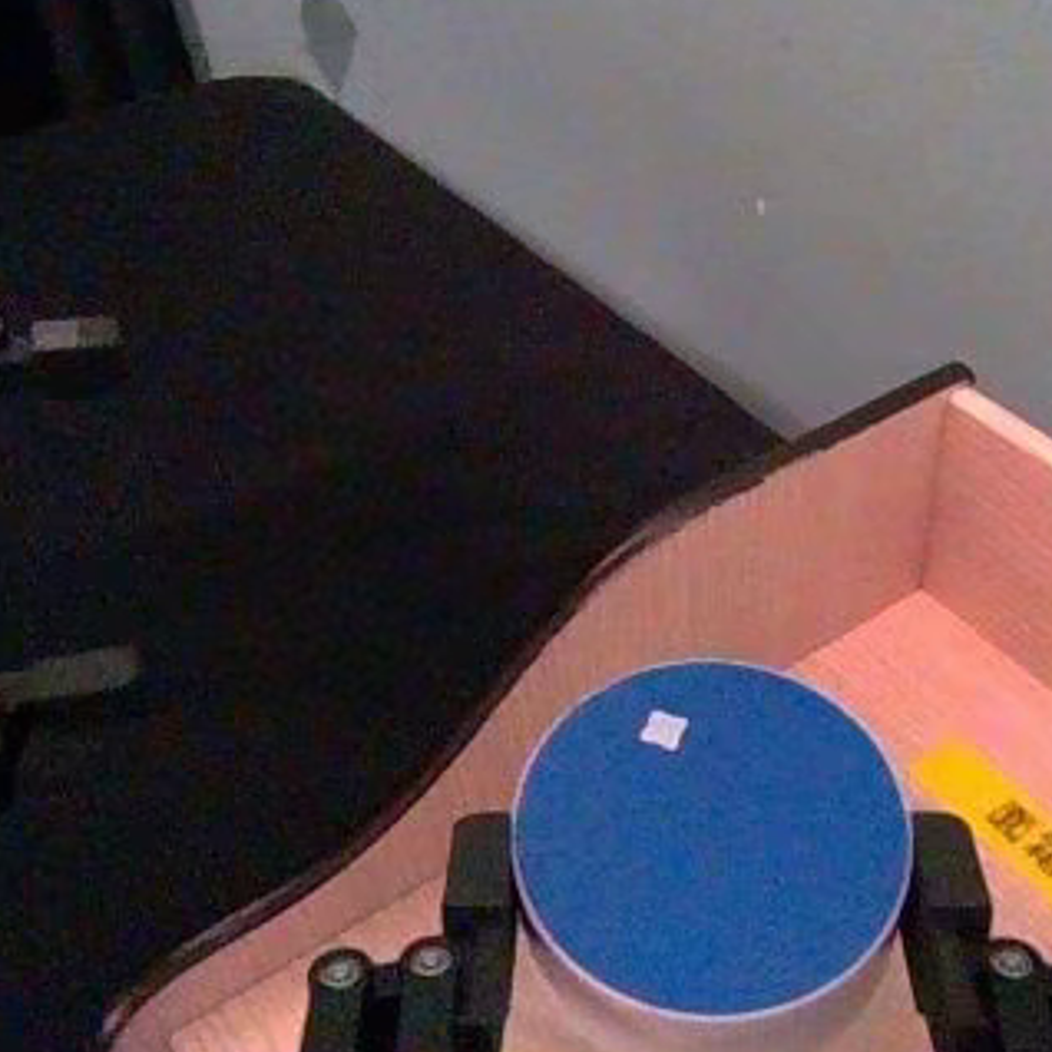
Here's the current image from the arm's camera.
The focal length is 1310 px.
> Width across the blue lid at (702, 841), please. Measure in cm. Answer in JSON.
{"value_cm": 4.6}
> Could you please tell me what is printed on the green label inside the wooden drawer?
The label is actually yellow, with dark printing that is too blurry to read clearly.
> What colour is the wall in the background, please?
The wall is grey.
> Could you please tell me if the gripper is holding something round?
Yes, it is.
